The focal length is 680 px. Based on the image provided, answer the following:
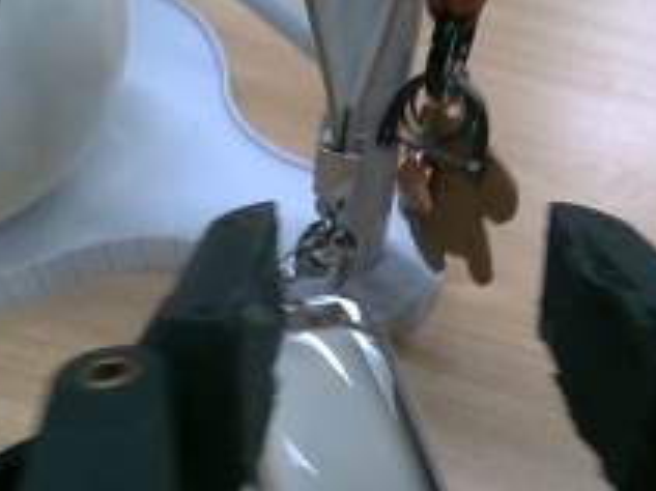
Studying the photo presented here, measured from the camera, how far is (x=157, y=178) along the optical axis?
222mm

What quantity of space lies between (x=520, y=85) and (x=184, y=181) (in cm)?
14.5

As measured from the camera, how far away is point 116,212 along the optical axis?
213 mm

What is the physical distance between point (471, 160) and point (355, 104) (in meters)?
0.028

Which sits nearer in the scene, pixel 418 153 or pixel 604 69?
pixel 418 153

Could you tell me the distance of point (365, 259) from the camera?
196 millimetres

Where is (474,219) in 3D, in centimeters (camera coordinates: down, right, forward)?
(-0.6, 3.6, 16.3)

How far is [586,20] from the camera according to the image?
30.6cm

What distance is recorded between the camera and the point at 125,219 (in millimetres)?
212

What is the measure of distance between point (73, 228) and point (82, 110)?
4.4cm

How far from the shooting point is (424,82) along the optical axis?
14.4 cm

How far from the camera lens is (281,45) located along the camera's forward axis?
0.286 meters

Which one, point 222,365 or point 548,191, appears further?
point 548,191

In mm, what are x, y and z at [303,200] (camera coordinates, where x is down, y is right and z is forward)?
(-15, -8, 218)

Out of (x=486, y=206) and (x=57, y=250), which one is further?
(x=57, y=250)

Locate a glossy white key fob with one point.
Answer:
(346, 458)

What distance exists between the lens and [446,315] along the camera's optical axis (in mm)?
209

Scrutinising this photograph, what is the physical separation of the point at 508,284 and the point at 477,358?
30 millimetres
